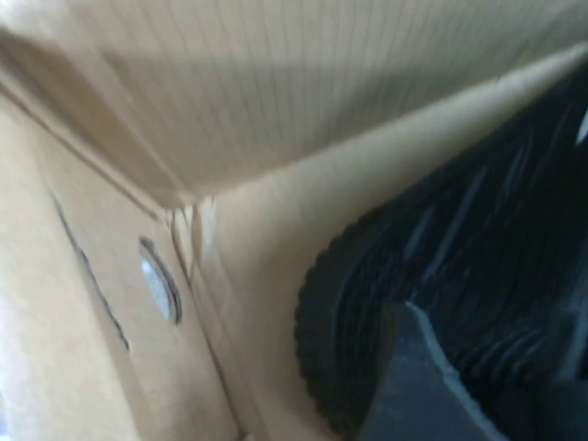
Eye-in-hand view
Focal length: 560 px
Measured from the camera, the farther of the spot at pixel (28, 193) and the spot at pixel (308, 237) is the spot at pixel (308, 237).
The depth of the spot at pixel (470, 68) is nineteen centimetres.
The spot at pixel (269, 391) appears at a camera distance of nineteen centimetres.
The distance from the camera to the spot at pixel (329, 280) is seventeen centimetres.
